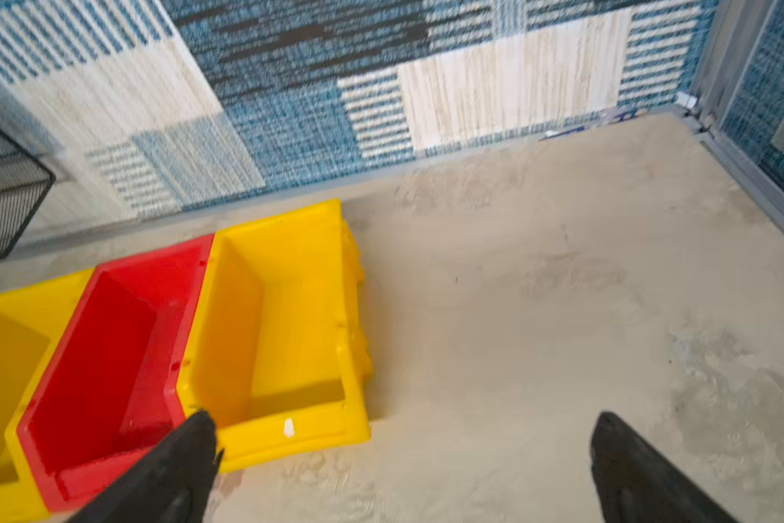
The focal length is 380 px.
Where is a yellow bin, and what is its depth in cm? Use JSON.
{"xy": [276, 366], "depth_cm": 33.9}
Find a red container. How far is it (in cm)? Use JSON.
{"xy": [103, 409], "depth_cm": 32.4}
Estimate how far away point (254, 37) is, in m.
0.403
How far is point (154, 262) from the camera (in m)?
0.357
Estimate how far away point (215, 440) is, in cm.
9.7
